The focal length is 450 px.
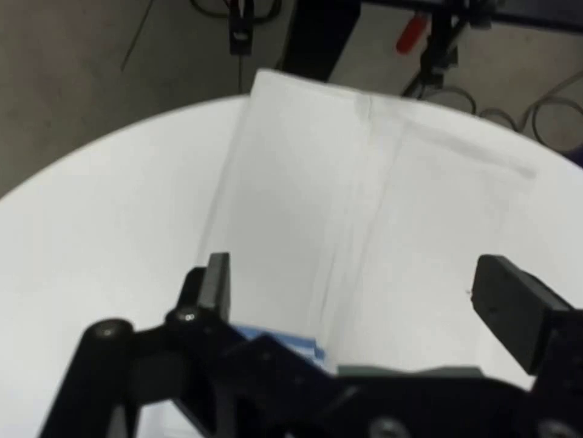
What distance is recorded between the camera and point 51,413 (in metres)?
0.081

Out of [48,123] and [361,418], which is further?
[48,123]

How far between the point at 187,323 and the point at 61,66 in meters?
1.291

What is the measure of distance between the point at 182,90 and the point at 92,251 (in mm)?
902

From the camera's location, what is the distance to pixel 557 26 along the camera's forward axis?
436 mm

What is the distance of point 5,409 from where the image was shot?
36.3 cm

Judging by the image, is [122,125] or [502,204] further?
[122,125]

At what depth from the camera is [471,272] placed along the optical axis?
434 mm

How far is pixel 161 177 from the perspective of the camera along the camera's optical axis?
0.409 metres

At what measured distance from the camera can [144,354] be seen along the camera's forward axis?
0.105 meters

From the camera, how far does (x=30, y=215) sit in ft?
1.271

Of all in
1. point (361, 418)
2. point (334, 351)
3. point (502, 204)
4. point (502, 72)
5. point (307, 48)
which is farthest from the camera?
point (502, 72)

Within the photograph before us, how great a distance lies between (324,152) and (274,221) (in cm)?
8.5

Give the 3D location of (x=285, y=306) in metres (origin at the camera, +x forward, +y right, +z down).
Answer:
(0.404, -0.006, 0.080)

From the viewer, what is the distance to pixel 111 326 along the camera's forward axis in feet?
0.338

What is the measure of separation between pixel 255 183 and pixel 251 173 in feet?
0.033

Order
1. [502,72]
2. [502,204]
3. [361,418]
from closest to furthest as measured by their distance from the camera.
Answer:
[361,418] < [502,204] < [502,72]

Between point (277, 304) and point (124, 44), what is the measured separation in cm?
107.2

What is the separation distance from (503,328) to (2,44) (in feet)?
4.637

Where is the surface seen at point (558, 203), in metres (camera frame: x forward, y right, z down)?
(0.455, 0.262, -0.015)

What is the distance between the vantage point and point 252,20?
442 mm

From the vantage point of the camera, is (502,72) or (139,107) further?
(502,72)

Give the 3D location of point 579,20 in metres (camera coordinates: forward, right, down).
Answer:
(0.432, 0.267, -0.185)
